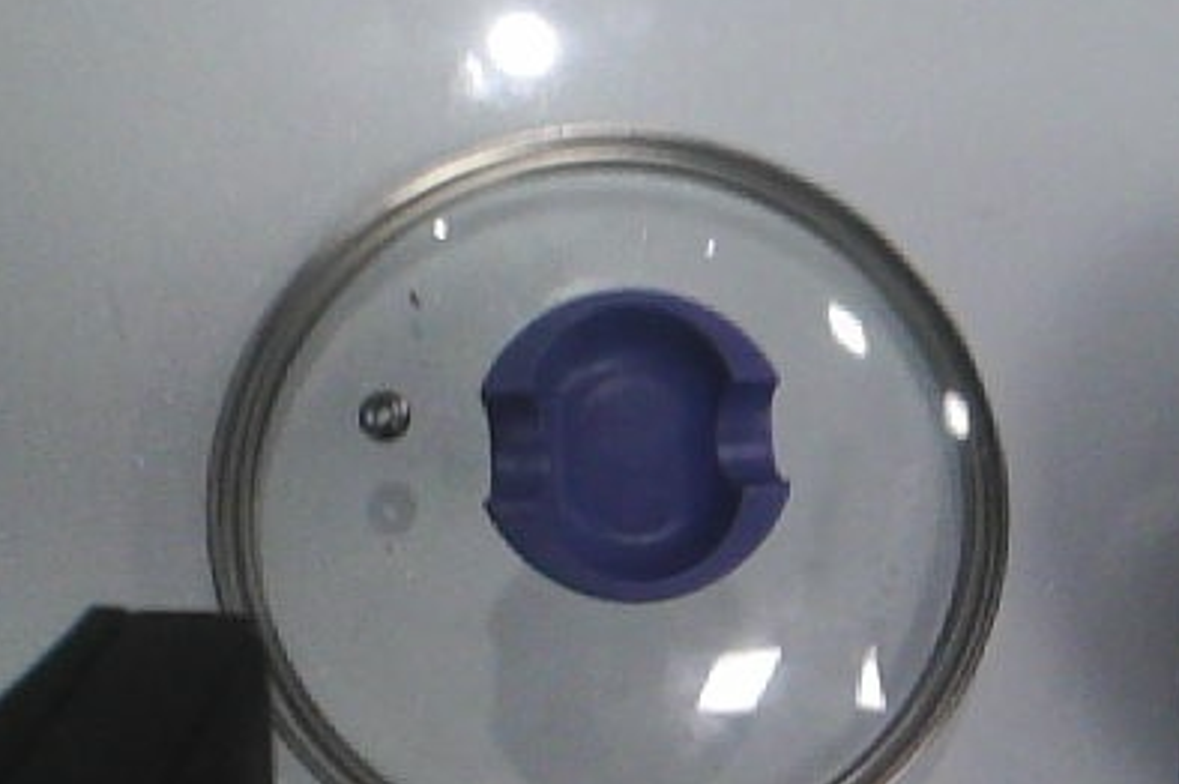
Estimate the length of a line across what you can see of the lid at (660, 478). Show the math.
True size ≈ 17.2 cm
Edges: (296, 751), (921, 283)
Size in the image = sqrt((921 - 296)^2 + (751 - 283)^2) = 781 px
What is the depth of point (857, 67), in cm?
36.5
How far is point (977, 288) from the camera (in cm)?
35.4
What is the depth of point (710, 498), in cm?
27.6
